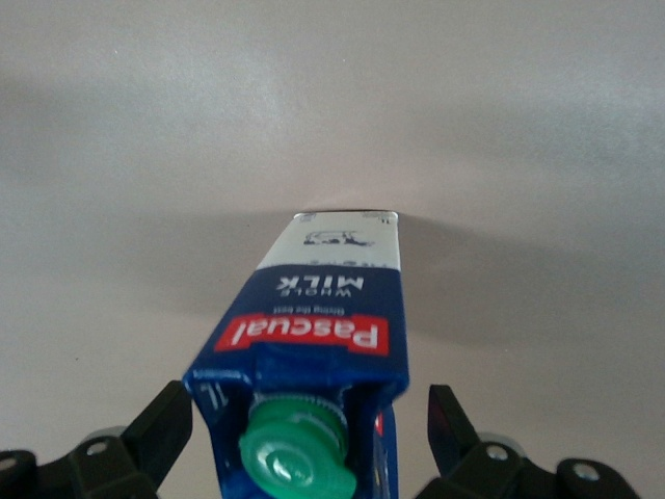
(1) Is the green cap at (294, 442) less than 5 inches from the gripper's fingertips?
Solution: yes
